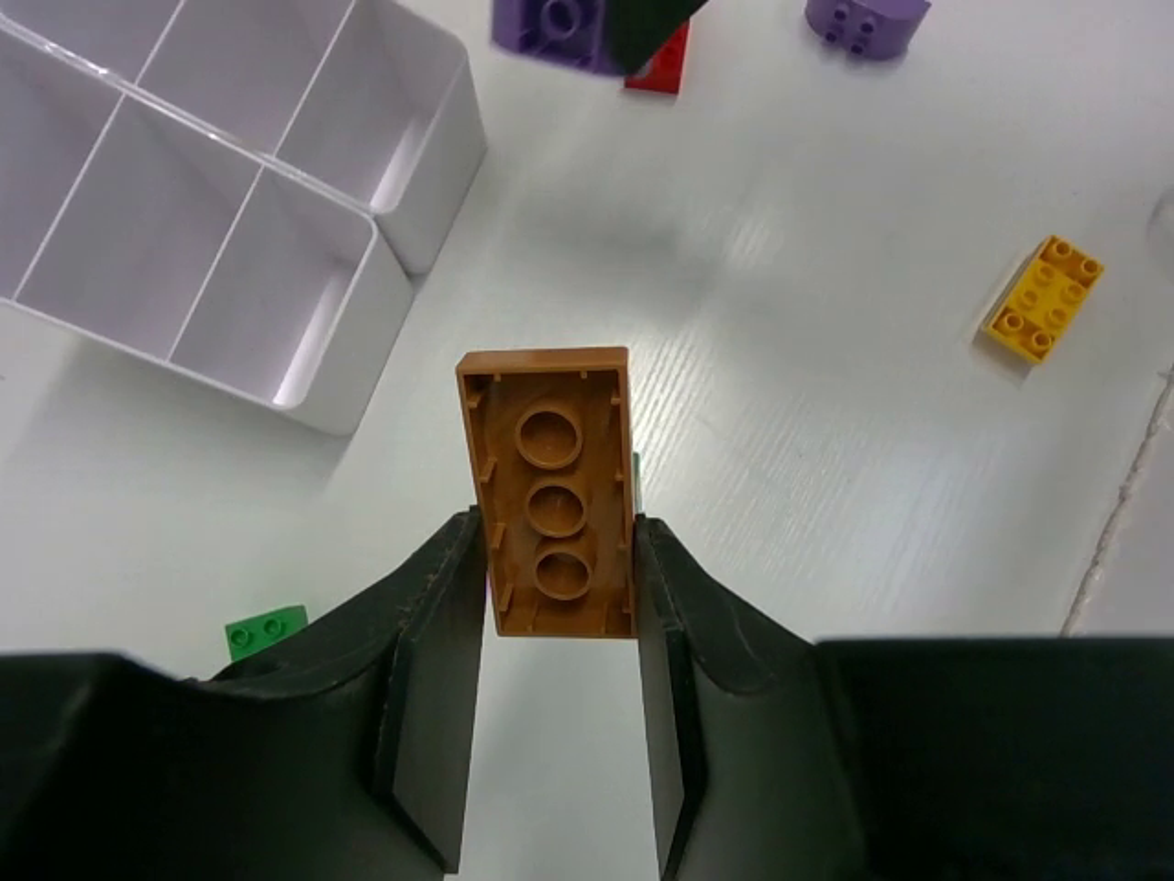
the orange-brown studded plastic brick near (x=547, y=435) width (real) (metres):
0.031
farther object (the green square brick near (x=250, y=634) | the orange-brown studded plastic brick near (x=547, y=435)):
green square brick
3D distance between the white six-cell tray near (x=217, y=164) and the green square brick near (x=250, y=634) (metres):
0.213
